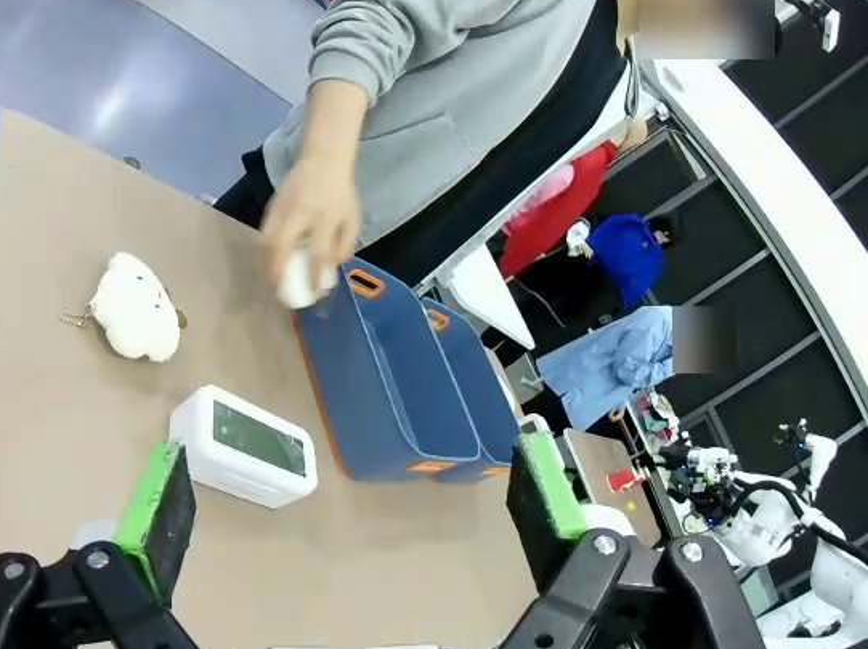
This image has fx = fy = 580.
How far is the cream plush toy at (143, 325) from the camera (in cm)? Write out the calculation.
True size ≈ 9.3 cm
Edge pixels: (106, 271), (167, 360)
Apparent size = √((167 − 106)² + (360 − 271)²) = 108 px
Distance from the camera = focal length × true size / apparent size = 580 × 9.3 / 108 = 49.9 cm
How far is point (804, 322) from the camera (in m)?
3.073
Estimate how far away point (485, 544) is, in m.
0.792
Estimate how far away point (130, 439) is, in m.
0.436
